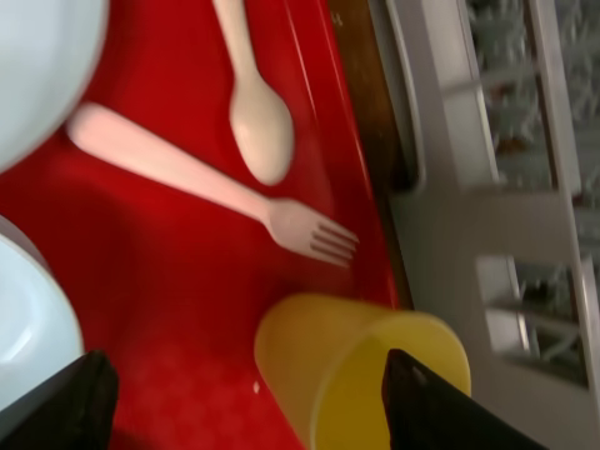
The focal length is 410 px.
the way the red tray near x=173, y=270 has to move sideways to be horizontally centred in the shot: right.
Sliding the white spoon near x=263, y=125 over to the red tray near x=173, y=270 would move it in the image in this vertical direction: down.
